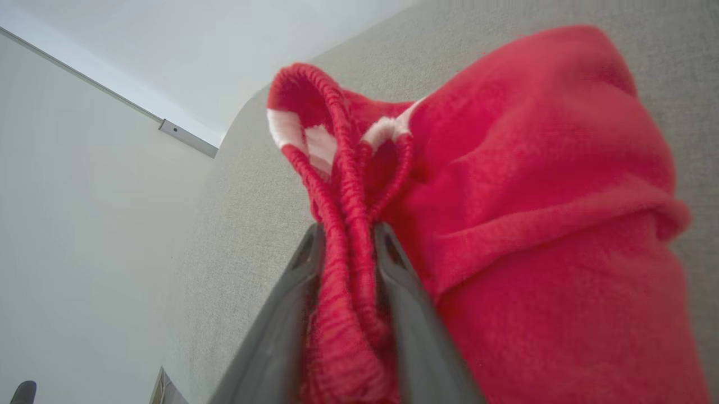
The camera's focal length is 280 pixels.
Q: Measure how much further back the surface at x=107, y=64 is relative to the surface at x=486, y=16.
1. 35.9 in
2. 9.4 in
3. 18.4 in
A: 3
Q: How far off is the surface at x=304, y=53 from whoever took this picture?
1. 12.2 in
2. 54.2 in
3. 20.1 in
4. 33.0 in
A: 3
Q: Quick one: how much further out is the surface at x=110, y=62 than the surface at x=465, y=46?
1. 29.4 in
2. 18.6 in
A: 2
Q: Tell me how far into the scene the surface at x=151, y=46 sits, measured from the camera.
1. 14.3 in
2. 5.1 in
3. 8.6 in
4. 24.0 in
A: 4
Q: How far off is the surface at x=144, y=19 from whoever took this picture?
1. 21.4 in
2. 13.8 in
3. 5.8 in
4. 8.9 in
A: 1
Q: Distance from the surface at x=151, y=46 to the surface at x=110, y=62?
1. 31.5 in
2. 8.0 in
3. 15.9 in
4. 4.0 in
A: 2
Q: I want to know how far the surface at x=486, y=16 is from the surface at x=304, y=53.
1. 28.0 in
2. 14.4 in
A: 2
